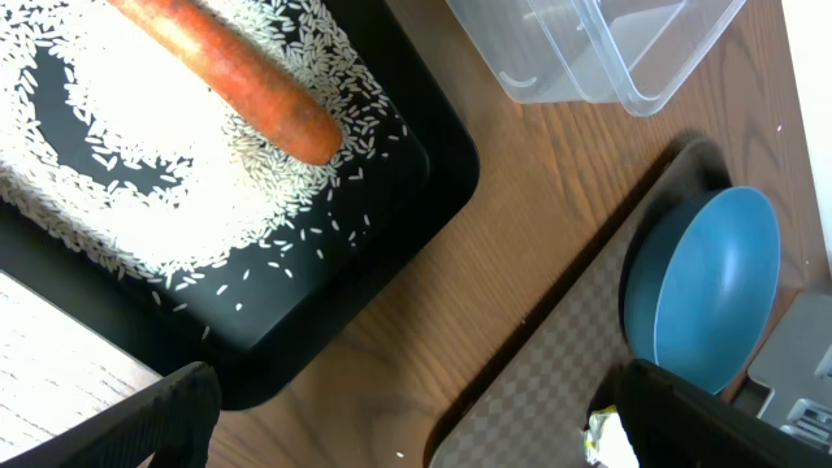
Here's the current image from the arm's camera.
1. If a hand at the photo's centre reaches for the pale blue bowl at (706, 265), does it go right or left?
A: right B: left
A
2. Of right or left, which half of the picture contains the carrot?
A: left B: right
A
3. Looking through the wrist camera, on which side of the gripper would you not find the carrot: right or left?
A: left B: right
B
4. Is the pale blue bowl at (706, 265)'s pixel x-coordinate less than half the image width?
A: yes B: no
B
